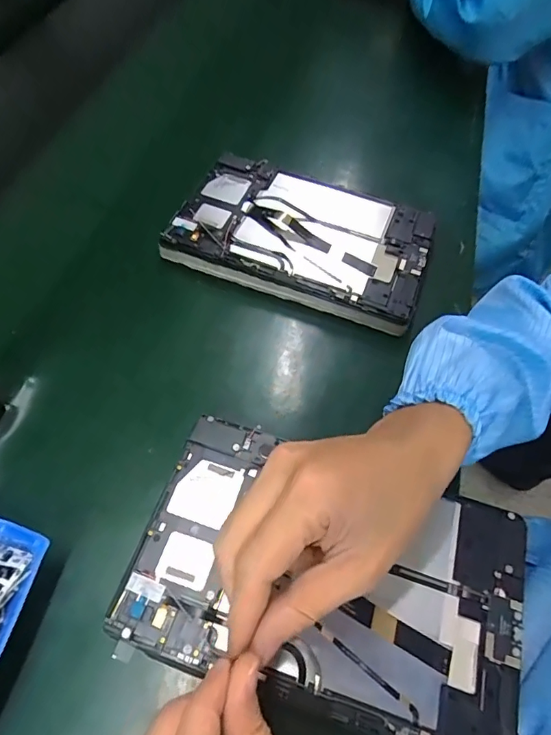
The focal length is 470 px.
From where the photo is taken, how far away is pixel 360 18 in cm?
80.0

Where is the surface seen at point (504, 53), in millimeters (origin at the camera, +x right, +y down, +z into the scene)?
(276, -378, 567)

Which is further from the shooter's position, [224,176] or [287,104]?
[287,104]

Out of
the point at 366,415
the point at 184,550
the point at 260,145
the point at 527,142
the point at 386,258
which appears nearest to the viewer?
the point at 184,550

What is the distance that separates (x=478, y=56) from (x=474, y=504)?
0.569 meters

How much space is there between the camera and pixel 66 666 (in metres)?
0.293

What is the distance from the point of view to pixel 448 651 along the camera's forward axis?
28.2cm

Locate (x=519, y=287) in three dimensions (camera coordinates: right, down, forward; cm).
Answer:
(18.8, -6.2, 36.3)

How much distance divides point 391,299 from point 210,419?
0.647 feet

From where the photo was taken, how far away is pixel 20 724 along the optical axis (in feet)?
0.912

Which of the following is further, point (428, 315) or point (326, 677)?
point (428, 315)

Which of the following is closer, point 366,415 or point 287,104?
point 366,415

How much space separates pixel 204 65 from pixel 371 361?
0.899 m

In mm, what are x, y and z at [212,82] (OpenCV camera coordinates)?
(-137, -624, 1031)

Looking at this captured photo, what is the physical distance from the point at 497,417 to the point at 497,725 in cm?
17.0

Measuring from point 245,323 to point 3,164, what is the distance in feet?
2.212

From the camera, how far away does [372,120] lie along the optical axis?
2.805 feet

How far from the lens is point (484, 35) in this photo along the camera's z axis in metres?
0.551

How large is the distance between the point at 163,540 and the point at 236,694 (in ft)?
0.425

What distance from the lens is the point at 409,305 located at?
42.0 cm

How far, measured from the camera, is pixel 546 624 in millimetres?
366

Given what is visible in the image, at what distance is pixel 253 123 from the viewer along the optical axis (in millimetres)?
1065

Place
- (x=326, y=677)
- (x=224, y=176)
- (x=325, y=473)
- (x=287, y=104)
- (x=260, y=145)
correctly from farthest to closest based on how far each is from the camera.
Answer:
1. (x=260, y=145)
2. (x=287, y=104)
3. (x=224, y=176)
4. (x=326, y=677)
5. (x=325, y=473)
